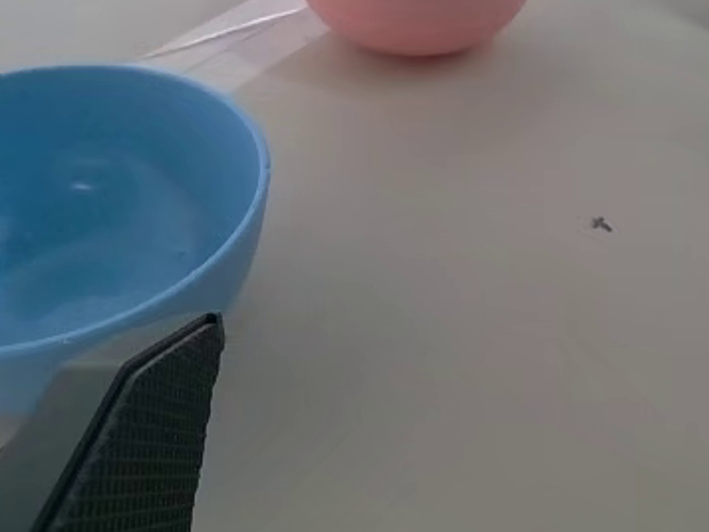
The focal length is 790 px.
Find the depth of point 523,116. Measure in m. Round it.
Approx. 0.36 m.

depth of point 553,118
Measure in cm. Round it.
Approx. 35 cm.

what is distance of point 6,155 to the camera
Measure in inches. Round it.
Approx. 11 in.

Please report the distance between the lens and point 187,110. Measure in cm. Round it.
Approx. 27 cm.

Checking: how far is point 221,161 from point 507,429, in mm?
Approx. 125 mm.

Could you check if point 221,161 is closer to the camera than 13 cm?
No.

